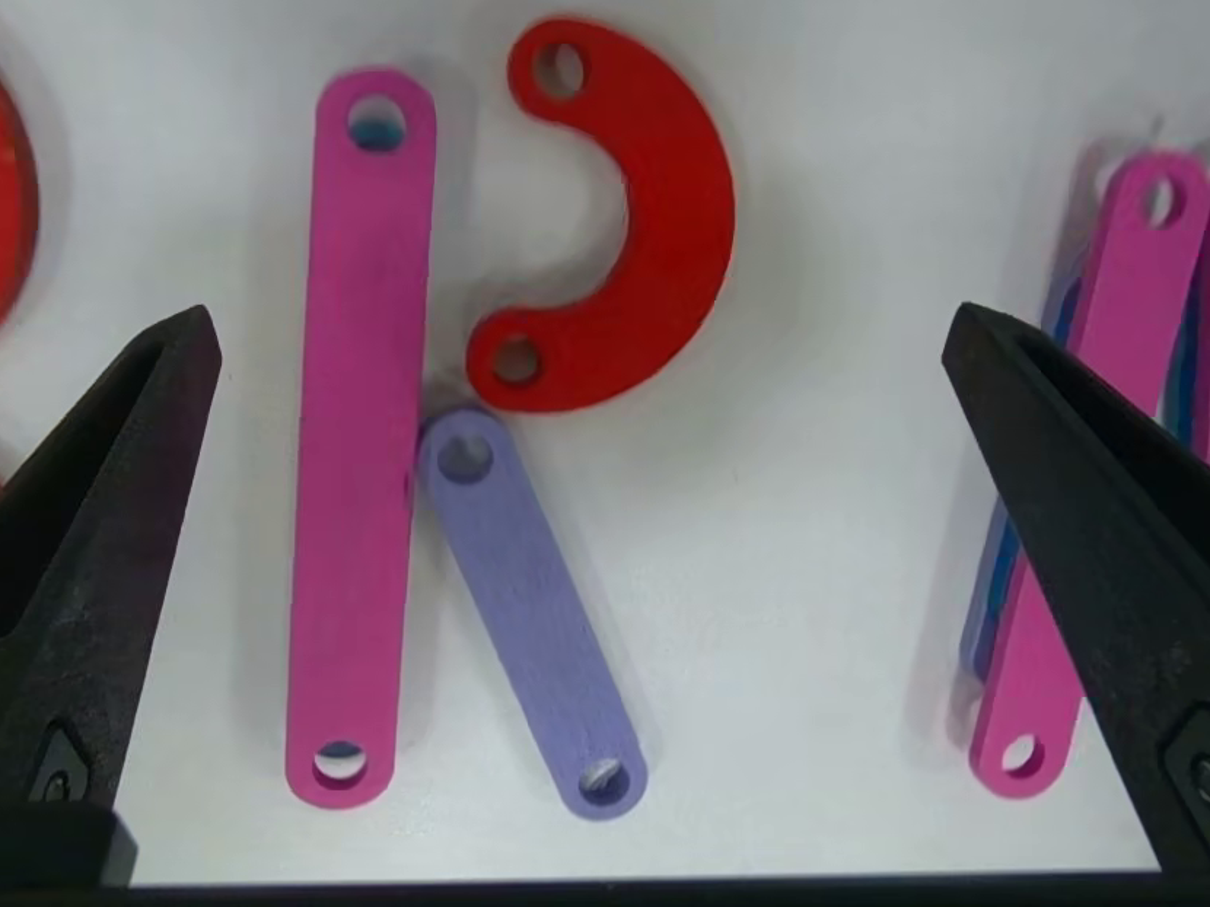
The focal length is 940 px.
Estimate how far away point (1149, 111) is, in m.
0.181
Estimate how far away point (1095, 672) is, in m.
0.091
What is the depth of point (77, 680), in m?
0.079
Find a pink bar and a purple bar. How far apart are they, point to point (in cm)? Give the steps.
Pink bar: at (360, 441), depth: about 15.9 cm
Purple bar: at (535, 617), depth: about 17.4 cm
Offset in the image plane: about 4.5 cm
Depth offset = 17.4 - 15.9 = 1.5 cm
Distance = sqrt(offset in the image plane^2 + depth offset^2) = sqrt(4.5^2 + 1.5^2) = 4.7 cm
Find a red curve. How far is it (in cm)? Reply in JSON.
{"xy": [637, 223], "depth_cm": 16.5}
